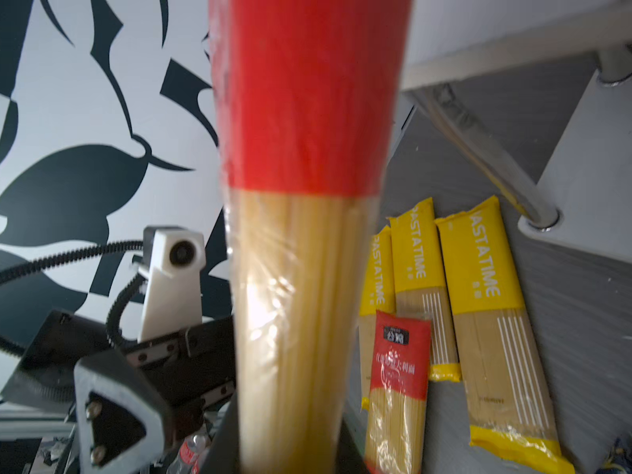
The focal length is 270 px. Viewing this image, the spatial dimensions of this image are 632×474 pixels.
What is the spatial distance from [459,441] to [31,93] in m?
0.749

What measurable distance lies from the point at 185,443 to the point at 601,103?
515 millimetres

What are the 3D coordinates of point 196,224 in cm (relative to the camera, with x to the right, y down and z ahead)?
(-24.7, -2.3, 52.0)

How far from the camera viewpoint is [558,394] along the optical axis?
0.327m

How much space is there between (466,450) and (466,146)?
36.8cm

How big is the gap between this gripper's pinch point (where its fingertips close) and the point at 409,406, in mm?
377

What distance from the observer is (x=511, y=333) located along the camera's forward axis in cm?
35.4

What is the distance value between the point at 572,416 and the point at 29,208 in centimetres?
76.3

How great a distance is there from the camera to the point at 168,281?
0.633 feet

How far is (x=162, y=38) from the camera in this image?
399 mm

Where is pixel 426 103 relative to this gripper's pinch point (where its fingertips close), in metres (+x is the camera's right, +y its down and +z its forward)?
(0.083, -0.135, 0.094)

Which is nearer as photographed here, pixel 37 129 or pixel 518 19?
pixel 518 19

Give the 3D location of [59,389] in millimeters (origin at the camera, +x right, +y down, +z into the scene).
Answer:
(-189, 105, 175)

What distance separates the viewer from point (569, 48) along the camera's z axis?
105 millimetres

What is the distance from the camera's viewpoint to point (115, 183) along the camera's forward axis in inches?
16.80

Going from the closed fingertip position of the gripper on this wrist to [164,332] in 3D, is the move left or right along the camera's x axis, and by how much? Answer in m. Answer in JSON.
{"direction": "left", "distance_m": 0.109}

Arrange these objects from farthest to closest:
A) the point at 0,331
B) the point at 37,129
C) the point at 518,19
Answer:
the point at 0,331 → the point at 37,129 → the point at 518,19

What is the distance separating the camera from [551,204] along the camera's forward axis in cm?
31.4

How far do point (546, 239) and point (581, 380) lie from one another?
145 mm

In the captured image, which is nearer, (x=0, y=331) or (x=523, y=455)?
(x=523, y=455)

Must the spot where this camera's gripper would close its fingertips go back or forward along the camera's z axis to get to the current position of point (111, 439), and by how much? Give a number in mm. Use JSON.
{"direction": "forward", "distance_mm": 37}

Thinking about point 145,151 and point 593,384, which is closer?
point 593,384

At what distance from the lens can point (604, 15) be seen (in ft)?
0.306

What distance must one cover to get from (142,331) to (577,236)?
0.419 metres

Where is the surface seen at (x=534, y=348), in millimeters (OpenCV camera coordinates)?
(255, 124, 343)

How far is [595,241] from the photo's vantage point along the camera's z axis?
0.295 metres

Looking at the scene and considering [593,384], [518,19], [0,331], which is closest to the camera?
[518,19]
